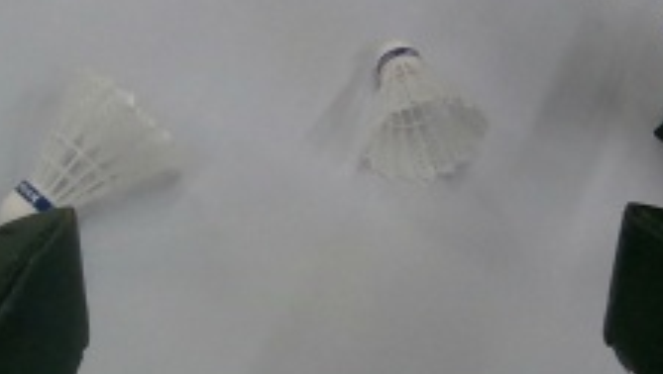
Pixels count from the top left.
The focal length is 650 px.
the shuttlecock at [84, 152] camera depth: 26.6 cm
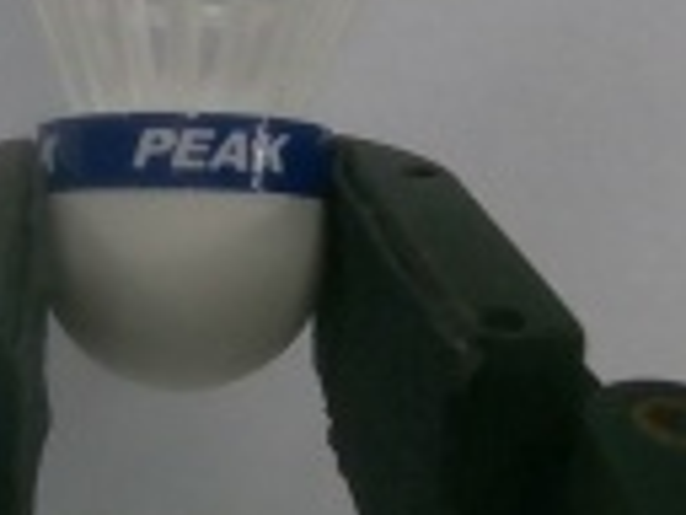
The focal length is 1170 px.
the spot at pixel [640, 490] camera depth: 7.1 cm
